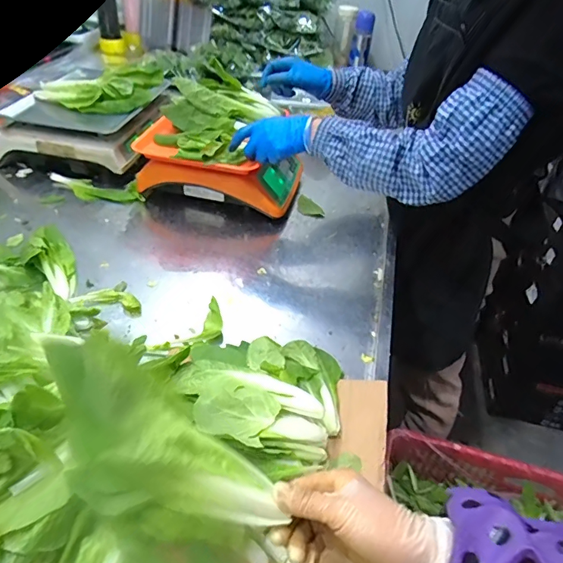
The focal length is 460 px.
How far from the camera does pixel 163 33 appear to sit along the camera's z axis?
144.6cm

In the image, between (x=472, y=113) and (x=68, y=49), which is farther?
(x=68, y=49)

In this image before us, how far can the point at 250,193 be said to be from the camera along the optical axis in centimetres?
81.2

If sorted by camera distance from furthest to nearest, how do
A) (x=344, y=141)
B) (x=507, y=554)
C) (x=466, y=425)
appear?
(x=466, y=425) → (x=344, y=141) → (x=507, y=554)

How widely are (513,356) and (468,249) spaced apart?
2.339 feet

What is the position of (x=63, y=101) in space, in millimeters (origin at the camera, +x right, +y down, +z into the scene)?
(-431, -356, 909)

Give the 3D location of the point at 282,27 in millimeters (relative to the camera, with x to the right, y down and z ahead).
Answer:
(4, -760, 1372)

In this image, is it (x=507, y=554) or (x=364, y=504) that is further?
(x=364, y=504)

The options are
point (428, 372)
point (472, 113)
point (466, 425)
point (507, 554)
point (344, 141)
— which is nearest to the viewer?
point (507, 554)

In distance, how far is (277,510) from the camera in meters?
0.355

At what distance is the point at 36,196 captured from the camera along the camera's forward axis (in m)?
0.872

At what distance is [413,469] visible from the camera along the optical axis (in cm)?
97.6

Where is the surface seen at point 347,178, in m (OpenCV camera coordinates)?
(0.103, -0.159, 0.710)

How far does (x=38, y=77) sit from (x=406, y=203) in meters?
1.128

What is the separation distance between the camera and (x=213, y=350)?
0.582 metres

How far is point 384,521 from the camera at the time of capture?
0.334 meters

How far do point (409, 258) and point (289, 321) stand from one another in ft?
0.879

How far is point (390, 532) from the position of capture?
329mm

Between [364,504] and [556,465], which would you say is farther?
[556,465]

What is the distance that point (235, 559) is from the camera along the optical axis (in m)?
0.417

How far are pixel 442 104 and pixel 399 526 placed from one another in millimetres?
525

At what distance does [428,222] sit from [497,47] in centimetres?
26.2

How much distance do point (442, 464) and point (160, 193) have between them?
2.609ft
